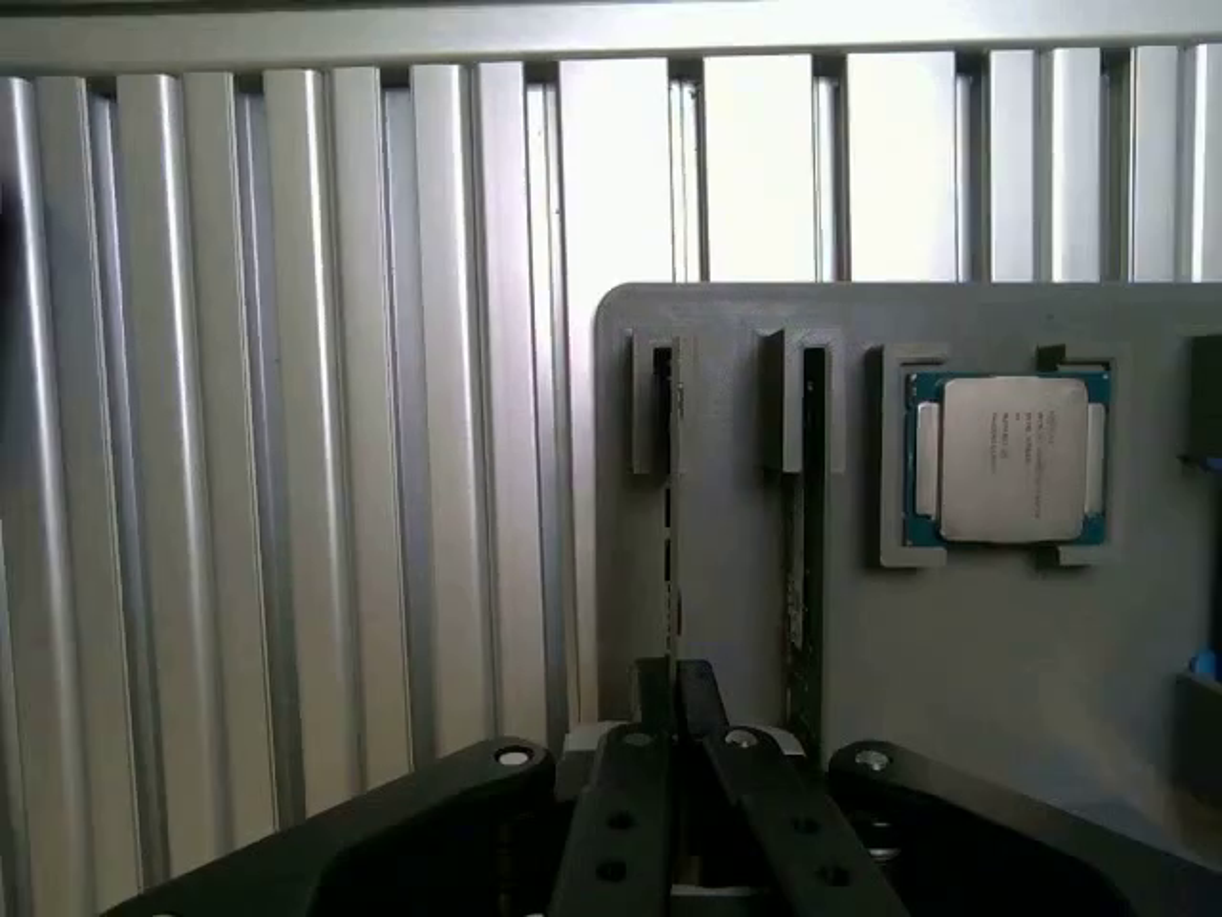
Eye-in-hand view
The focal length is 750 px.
Query: distance from camera to the grey holder plate at (734, 610) (inches)?
Result: Its depth is about 8.1in.
Query: To grasp the processor chip at (1003, 455), what opening width is needed (inches)?
Result: Around 2.0in across.
Query: dist the processor chip at (1003, 455) to the grey holder plate at (734, 610) (inches)?
Result: The distance is about 3.1in.
Query: What depth does the camera see the processor chip at (1003, 455) at (inches)?
Result: It's roughly 7.5in from the lens.
